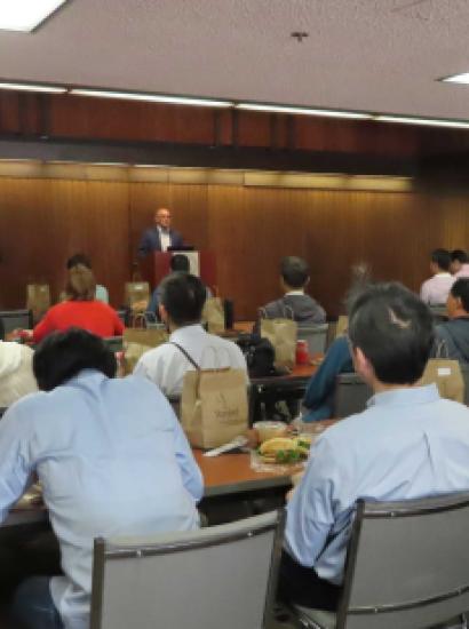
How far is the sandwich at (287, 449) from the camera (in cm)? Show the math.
Endpoints: (256, 451), (310, 447)
True span ≈ 18.4 cm
Span in the image = √((310 − 256)² + (451 − 447)²) = 54 px
Focal length ≈ 820 px
Distance from the camera = focal length × true span ÷ span in the image = 820 × 18.4 ÷ 54 = 279.4 cm
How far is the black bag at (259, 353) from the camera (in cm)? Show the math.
Endpoints: (250, 334), (267, 377)
True span ≈ 25.5 cm
Span in the image = √((267 − 250)² + (377 − 334)²) = 46 px
Distance from the camera = focal length × true span ÷ span in the image = 820 × 25.5 ÷ 46 = 454.6 cm
